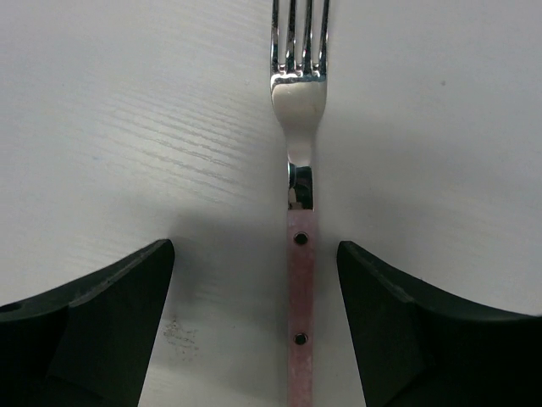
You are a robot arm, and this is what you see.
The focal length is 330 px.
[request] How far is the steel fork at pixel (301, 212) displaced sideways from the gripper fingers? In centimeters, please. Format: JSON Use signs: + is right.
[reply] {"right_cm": 2.0}
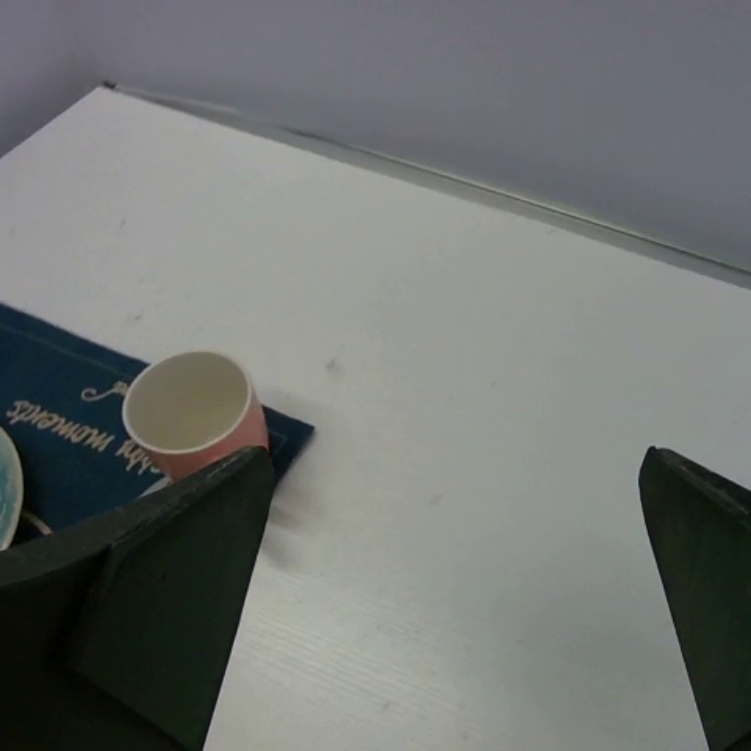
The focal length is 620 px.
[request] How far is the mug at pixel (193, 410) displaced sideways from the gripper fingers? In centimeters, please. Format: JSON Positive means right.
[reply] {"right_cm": -18.4}
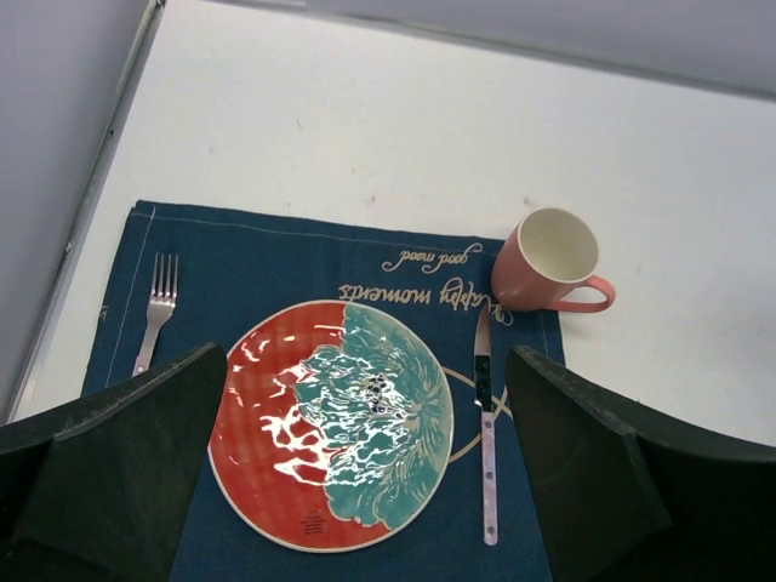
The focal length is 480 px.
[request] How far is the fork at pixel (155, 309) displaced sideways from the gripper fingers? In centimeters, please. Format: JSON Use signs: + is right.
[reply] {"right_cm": -21.2}
